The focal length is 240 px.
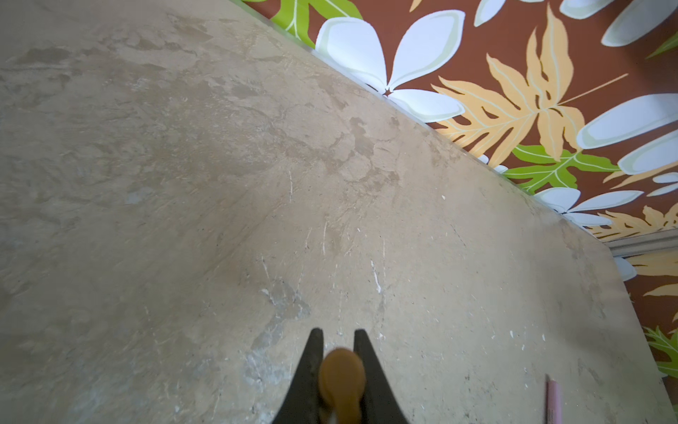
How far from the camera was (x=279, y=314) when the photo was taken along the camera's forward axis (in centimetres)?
16.0

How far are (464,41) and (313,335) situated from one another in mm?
335

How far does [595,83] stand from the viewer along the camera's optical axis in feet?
0.971

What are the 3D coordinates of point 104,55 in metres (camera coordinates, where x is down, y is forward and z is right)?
(-0.098, 0.162, -0.159)

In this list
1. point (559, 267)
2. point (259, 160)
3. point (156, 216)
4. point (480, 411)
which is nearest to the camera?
point (156, 216)

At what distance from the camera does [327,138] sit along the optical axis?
0.237 meters

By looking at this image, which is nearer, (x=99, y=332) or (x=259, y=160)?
(x=99, y=332)

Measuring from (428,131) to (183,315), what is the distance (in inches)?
13.12

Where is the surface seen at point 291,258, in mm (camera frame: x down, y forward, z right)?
(34, 177, -35)

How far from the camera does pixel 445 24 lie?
266 millimetres

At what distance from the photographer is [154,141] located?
6.27 inches

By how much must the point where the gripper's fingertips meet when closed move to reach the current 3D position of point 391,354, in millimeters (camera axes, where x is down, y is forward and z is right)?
(58, 97, 44)

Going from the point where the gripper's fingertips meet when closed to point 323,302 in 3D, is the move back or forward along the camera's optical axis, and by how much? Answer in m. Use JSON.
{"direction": "forward", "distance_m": 0.084}

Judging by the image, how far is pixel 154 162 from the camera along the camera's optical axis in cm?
15.5

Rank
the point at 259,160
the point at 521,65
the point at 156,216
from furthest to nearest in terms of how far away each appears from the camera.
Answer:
the point at 521,65, the point at 259,160, the point at 156,216

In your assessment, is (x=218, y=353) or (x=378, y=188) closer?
(x=218, y=353)

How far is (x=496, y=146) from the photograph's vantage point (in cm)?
39.9

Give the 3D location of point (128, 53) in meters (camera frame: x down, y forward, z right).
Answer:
(-0.104, 0.170, -0.150)

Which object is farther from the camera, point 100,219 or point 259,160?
point 259,160

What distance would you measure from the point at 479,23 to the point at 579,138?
25.7 cm

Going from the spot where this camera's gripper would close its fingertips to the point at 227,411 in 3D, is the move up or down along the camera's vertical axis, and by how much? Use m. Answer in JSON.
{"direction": "down", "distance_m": 0.053}

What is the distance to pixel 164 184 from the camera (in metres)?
0.154

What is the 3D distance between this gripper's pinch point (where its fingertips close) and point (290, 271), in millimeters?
87

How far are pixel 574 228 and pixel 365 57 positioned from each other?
0.537m

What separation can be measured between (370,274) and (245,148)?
0.143m

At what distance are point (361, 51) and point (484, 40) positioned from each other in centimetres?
14.2

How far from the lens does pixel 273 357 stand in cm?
15.0
